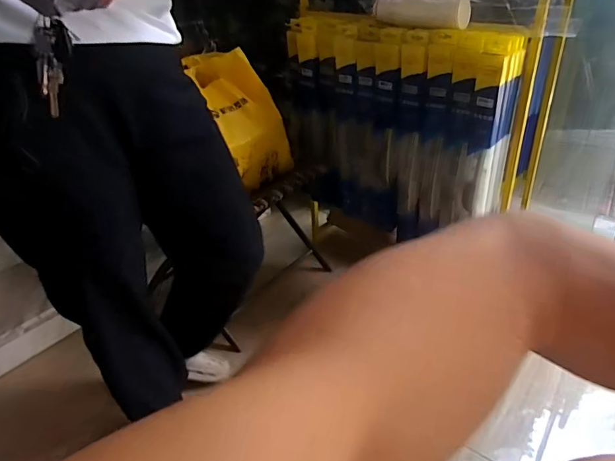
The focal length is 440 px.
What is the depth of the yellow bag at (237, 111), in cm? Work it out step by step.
Endpoints: (207, 52), (273, 180)
True span ≈ 39.9 cm
Span in pixels = sqrt((273 - 207)^2 + (180 - 52)^2) = 144 px
Distance = focal length * true span / span in pixels = 440 * 39.9 / 144 = 121.9 cm
